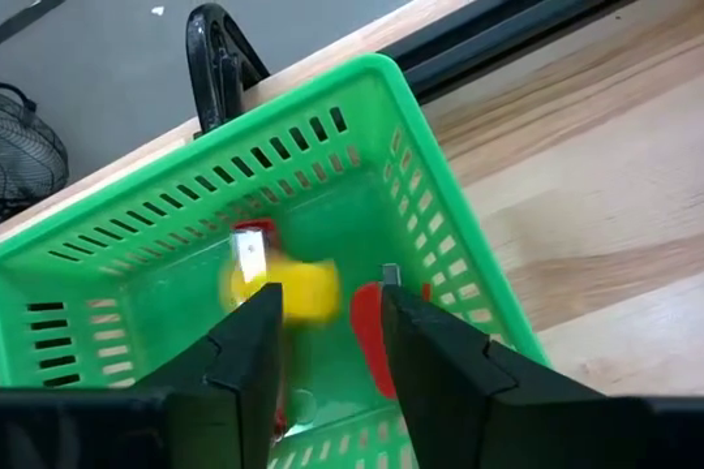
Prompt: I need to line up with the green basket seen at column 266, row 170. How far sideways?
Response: Left: 20 mm.

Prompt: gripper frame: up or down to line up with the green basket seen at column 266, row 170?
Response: Up.

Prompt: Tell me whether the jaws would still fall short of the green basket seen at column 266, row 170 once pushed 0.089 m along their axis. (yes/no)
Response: No.

